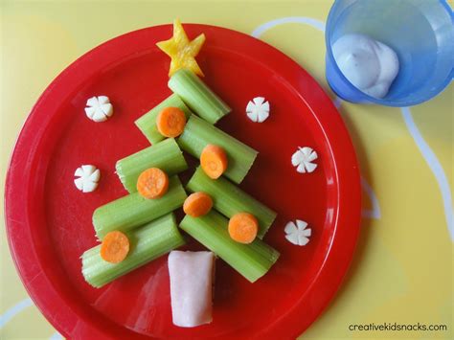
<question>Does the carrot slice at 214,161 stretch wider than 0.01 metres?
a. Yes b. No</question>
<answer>a.</answer>
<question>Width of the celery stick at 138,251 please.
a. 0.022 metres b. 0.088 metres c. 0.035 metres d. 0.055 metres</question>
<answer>a.</answer>
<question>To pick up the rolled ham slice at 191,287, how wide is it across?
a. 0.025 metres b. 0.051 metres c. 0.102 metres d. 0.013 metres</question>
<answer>a.</answer>
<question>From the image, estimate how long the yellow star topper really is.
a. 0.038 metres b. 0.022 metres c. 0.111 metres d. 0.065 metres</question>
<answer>a.</answer>
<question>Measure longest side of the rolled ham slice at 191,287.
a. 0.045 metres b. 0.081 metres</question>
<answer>a.</answer>
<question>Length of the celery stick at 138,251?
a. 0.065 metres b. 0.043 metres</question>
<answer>a.</answer>
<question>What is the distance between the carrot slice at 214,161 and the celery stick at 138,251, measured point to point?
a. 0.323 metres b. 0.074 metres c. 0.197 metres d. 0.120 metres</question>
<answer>b.</answer>
